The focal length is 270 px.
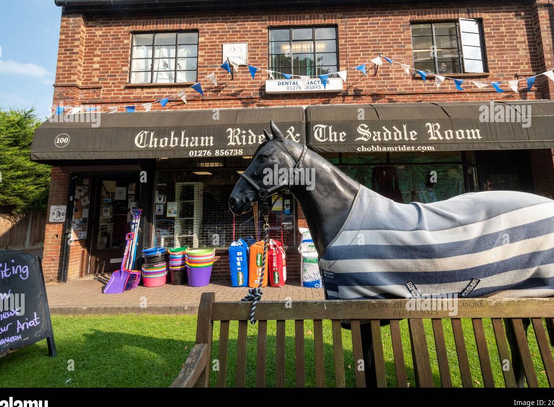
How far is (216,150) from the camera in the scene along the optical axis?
18.7 feet

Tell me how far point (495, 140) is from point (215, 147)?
5.71m

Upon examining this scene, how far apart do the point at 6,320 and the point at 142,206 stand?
13.5ft

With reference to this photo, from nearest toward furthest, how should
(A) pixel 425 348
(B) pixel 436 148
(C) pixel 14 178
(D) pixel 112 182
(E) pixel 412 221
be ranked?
(A) pixel 425 348
(E) pixel 412 221
(B) pixel 436 148
(D) pixel 112 182
(C) pixel 14 178

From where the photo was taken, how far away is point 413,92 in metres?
6.92

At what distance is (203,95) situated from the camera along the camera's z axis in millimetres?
7416

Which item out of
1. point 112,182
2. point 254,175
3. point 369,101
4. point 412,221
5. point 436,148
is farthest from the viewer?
point 112,182

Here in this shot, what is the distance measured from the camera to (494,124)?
5.30m

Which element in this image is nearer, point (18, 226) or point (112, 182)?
point (112, 182)

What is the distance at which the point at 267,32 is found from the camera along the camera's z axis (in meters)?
7.57

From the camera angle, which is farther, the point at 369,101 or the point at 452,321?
the point at 369,101

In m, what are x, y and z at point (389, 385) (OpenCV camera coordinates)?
(1.22, 1.96, 2.87)

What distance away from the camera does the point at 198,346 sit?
1.58 m

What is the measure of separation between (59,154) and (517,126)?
9600mm

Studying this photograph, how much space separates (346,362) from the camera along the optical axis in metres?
3.33

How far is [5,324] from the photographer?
3.36 meters

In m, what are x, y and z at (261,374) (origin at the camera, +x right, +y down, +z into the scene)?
(-0.09, 1.01, 1.62)

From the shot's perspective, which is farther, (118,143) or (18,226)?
(18,226)

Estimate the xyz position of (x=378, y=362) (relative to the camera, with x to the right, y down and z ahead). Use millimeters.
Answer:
(600, 934, 1570)

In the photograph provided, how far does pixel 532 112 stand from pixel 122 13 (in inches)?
425

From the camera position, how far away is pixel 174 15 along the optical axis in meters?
7.84

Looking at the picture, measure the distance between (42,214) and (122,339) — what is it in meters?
13.4

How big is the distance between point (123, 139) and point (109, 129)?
1.39ft
